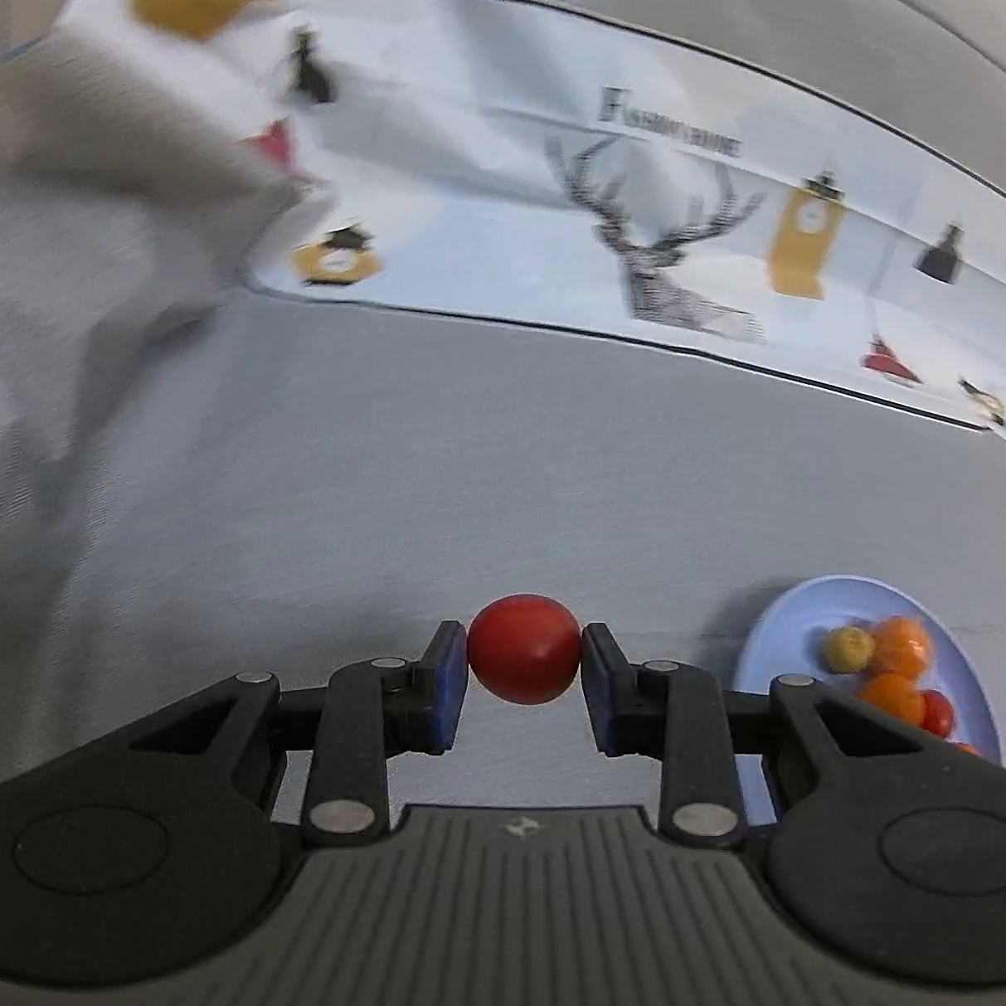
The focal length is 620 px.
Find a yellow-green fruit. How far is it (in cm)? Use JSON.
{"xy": [850, 646], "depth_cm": 28.3}
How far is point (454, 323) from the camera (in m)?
0.38
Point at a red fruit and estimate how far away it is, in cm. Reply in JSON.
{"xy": [523, 646], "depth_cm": 14.6}
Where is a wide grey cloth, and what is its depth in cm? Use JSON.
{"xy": [140, 493], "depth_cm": 24.6}
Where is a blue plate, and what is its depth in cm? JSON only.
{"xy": [785, 639], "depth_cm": 29.3}
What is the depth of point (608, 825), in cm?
6.0
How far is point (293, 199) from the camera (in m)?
0.26
